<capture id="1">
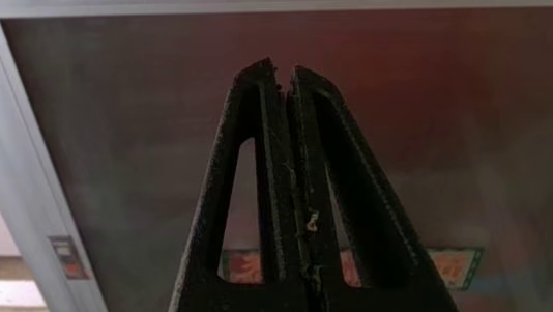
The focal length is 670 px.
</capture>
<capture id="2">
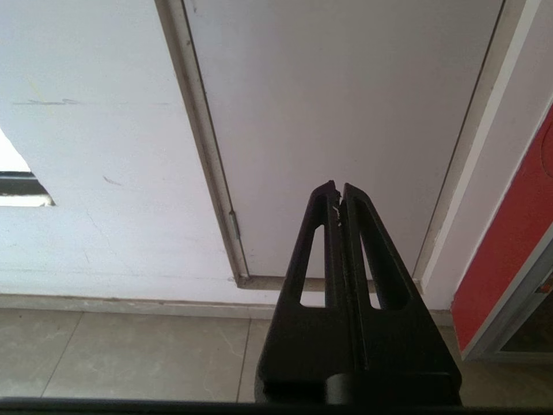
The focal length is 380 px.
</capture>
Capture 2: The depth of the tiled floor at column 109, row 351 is 127 cm.
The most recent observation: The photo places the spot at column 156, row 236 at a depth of 104 cm.
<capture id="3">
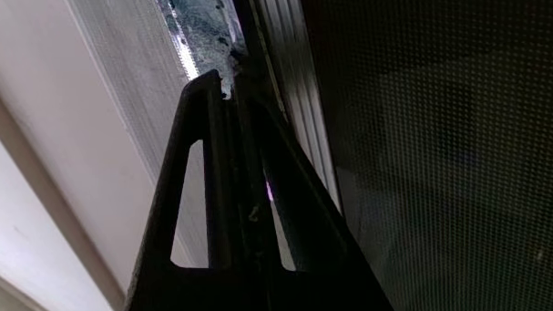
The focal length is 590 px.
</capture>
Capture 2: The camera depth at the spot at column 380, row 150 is 79 cm.
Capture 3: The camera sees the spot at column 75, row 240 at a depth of 109 cm.
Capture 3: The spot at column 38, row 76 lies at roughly 73 cm from the camera.
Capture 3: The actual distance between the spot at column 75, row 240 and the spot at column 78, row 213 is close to 9 cm.
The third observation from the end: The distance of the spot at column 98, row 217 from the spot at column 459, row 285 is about 41 cm.
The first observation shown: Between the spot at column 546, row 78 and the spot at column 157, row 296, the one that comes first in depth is the spot at column 546, row 78.
